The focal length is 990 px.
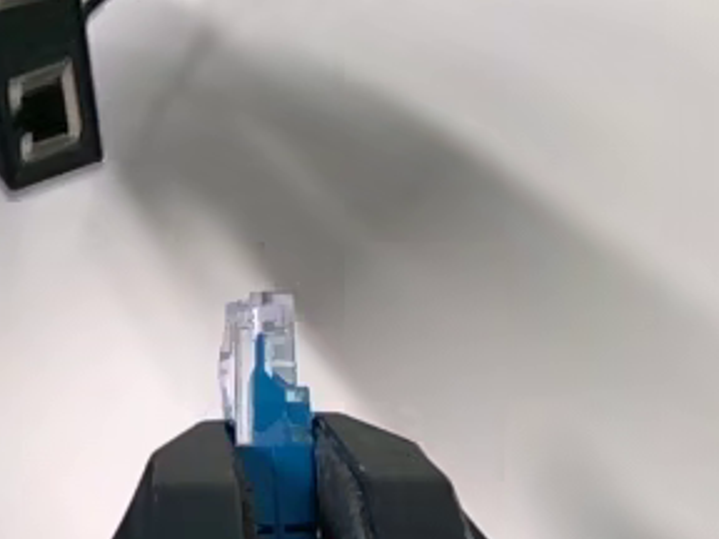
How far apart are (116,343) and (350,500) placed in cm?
18.1

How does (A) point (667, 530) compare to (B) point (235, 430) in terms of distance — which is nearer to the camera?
(B) point (235, 430)

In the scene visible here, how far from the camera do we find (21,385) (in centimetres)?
25.6

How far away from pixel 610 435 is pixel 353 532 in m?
0.104

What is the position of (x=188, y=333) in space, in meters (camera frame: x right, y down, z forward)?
(-0.041, 0.015, 0.235)

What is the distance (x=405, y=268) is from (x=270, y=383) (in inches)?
4.70

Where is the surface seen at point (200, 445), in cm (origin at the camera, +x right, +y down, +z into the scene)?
(-1.4, 1.6, 8.6)

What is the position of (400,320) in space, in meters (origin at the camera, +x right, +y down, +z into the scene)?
(0.008, 0.011, 0.206)

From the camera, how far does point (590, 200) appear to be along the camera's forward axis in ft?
0.655

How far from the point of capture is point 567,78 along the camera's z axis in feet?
0.726

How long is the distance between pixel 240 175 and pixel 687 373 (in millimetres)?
129

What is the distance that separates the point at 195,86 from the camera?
29.6 centimetres

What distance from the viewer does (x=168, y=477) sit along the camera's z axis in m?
0.077

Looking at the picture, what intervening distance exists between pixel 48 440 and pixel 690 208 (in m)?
0.153

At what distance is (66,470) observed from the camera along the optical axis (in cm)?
22.8

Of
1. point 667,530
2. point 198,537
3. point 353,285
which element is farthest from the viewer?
point 353,285

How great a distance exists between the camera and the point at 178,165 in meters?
0.277

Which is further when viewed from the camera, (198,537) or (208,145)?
(208,145)

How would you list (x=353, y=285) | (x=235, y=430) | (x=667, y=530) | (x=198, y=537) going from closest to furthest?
1. (x=198, y=537)
2. (x=235, y=430)
3. (x=667, y=530)
4. (x=353, y=285)

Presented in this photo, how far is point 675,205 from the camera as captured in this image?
19.0 centimetres

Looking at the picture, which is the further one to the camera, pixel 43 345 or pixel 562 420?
pixel 43 345

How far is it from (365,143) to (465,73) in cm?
2.7

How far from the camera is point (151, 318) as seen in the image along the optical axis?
24.5 cm
